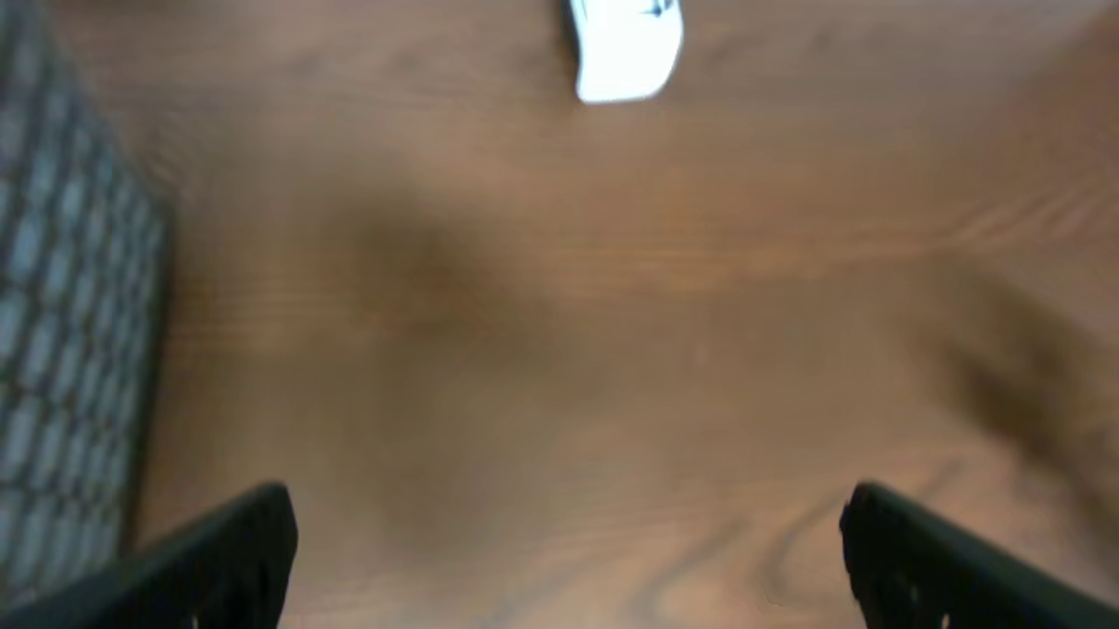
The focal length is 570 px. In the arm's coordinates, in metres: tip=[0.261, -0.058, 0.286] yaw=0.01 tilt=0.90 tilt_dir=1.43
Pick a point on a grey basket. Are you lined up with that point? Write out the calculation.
Grey basket: pixel (83, 221)
Going straight down, the gripper lands at: (471, 559)
Gap right in the picture ≈ -0.201 m
Gap up in the picture ≈ 0.140 m
Picture right, in the arm's axes = (cos(yaw), sin(yaw)) = (cos(0.01), sin(0.01)) = (1.000, 0.010)
Picture up, in the arm's axes = (-sin(yaw), cos(yaw)) = (-0.010, 1.000)
Move = gap right * picture right + gap up * picture up = -0.201 * (1.000, 0.010) + 0.140 * (-0.010, 1.000) = (-0.202, 0.138) m
Target = tip + move = (0.261, -0.058) + (-0.202, 0.138) = (0.059, 0.080) m
Length of the move = sqrt((-0.202)^2 + 0.138^2) = 0.245 m
Lined up (within 0.02 m)? 0.245 >= 0.02, so no
